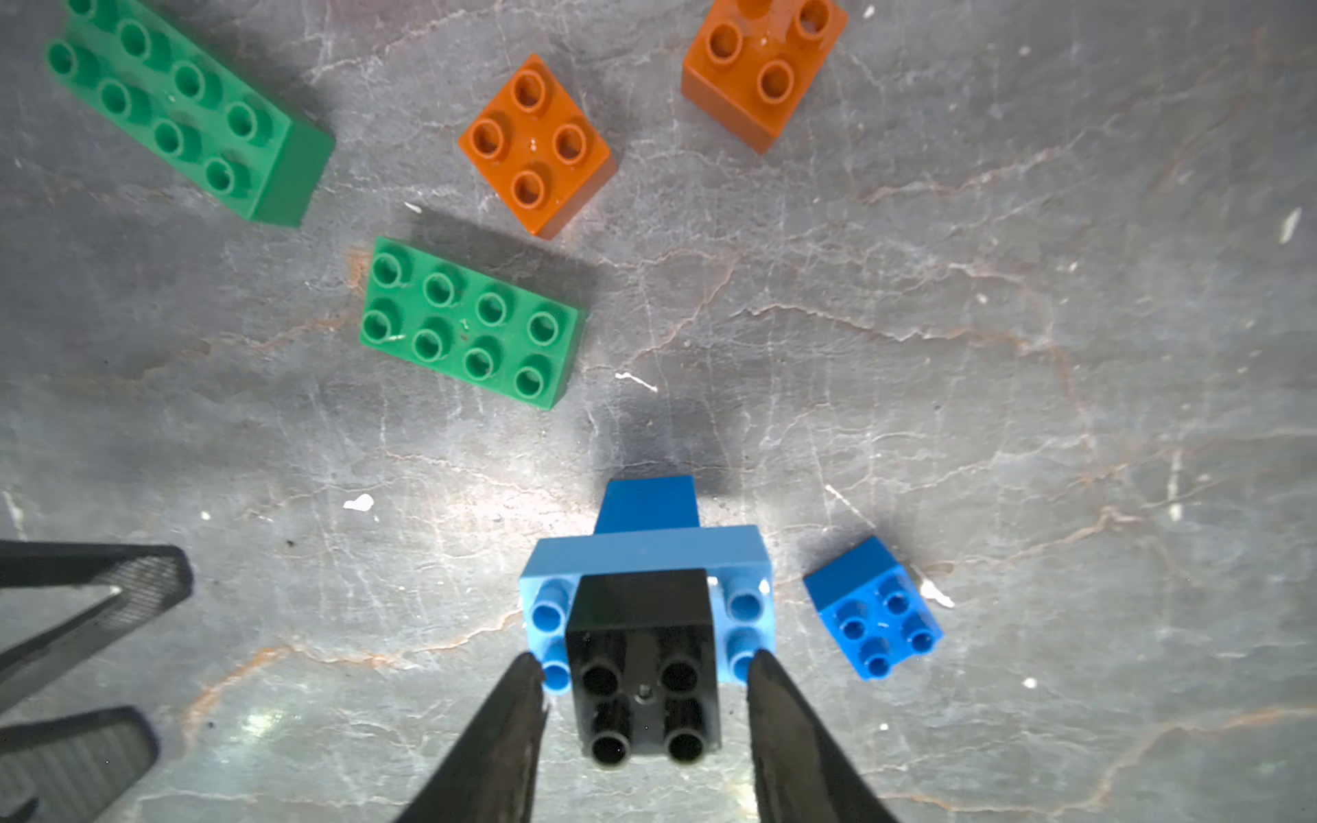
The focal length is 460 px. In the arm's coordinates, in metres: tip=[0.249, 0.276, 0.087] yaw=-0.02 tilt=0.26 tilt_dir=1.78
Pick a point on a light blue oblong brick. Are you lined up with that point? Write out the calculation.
Light blue oblong brick: pixel (645, 556)
Where the gripper would land: (647, 672)
Offset right in the image: about -0.002 m
Offset up in the image: about 0.010 m
Image right, in the arm's axes = (cos(yaw), sin(yaw)) = (cos(-0.02), sin(-0.02)) = (1.000, -0.020)
Image up, in the arm's axes = (-sin(yaw), cos(yaw)) = (0.020, 1.000)
Move = offset right * image right + offset up * image up = -0.002 * (1.000, -0.020) + 0.010 * (0.020, 1.000) = (-0.002, 0.010) m
Target = tip + move = (0.249, 0.276) + (-0.002, 0.010) = (0.247, 0.286) m
Length of the move = sqrt((-0.002)^2 + 0.010^2) = 0.010 m
Lined up (within 0.02 m)? 0.010 < 0.02, so yes
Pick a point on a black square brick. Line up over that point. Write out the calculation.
Black square brick: pixel (645, 713)
Where the gripper would land: (647, 672)
Offset right in the image: about -0.001 m
Offset up in the image: about -0.010 m
Image right, in the arm's axes = (cos(yaw), sin(yaw)) = (cos(-0.02), sin(-0.02)) = (1.000, -0.020)
Image up, in the arm's axes = (-sin(yaw), cos(yaw)) = (0.020, 1.000)
Move = offset right * image right + offset up * image up = -0.001 * (1.000, -0.020) + (-0.010) * (0.020, 1.000) = (-0.001, -0.010) m
Target = tip + move = (0.249, 0.276) + (-0.001, -0.010) = (0.248, 0.266) m
Length of the move = sqrt((-0.001)^2 + (-0.010)^2) = 0.010 m
Lined up before the move (within 0.02 m)? 0.010 < 0.02, so yes
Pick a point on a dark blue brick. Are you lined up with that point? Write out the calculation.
Dark blue brick: pixel (645, 502)
Where the gripper would land: (647, 672)
Offset right in the image: about -0.004 m
Offset up in the image: about 0.010 m
Image right, in the arm's axes = (cos(yaw), sin(yaw)) = (cos(-0.02), sin(-0.02)) = (1.000, -0.020)
Image up, in the arm's axes = (-sin(yaw), cos(yaw)) = (0.020, 1.000)
Move = offset right * image right + offset up * image up = -0.004 * (1.000, -0.020) + 0.010 * (0.020, 1.000) = (-0.004, 0.010) m
Target = tip + move = (0.249, 0.276) + (-0.004, 0.010) = (0.245, 0.286) m
Length of the move = sqrt((-0.004)^2 + 0.010^2) = 0.011 m
Lined up (within 0.02 m)? 0.011 < 0.02, so yes
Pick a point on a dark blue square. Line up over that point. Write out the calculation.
Dark blue square: pixel (874, 616)
Where the gripper would land: (647, 672)
Offset right in the image: about 0.074 m
Offset up in the image: about -0.027 m (as if seen from straight overhead; perspective puts the point's pixel above the landing spot)
Image right, in the arm's axes = (cos(yaw), sin(yaw)) = (cos(-0.02), sin(-0.02)) = (1.000, -0.020)
Image up, in the arm's axes = (-sin(yaw), cos(yaw)) = (0.020, 1.000)
Move = offset right * image right + offset up * image up = 0.074 * (1.000, -0.020) + (-0.027) * (0.020, 1.000) = (0.073, -0.028) m
Target = tip + move = (0.249, 0.276) + (0.073, -0.028) = (0.322, 0.248) m
Length of the move = sqrt(0.073^2 + (-0.028)^2) = 0.078 m
Lined up before the move (within 0.02 m)? 0.078 >= 0.02, so no
